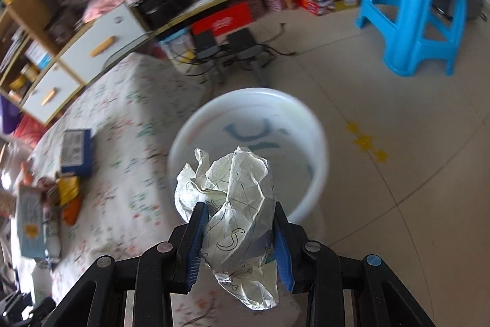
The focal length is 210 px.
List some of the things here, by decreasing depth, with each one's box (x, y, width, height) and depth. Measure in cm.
red box: [191, 2, 62, 35]; 79.9 cm
white plastic bucket: [167, 88, 162, 135]; 30.8 cm
blue box: [60, 129, 32, 48]; 25.2 cm

